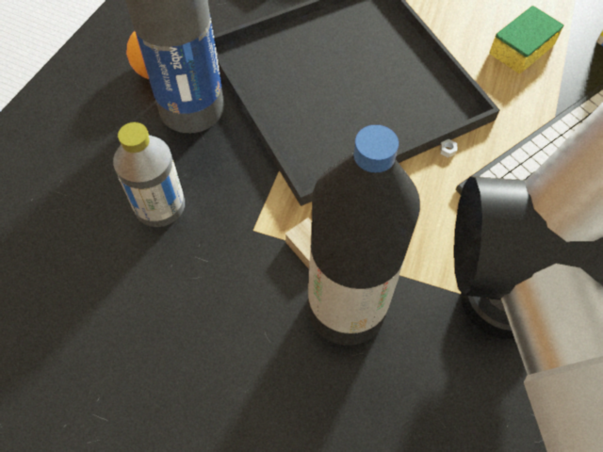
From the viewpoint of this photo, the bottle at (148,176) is 66.9cm away.
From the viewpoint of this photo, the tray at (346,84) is 86.5cm away.
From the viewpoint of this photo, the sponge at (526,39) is 86.1cm away.
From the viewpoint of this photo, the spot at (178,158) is 80.6cm away.
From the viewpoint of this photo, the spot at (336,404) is 65.3cm away.
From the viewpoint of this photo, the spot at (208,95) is 78.3cm away.
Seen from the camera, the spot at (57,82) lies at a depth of 86.9cm.
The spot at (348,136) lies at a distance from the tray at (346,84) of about 9.0cm.
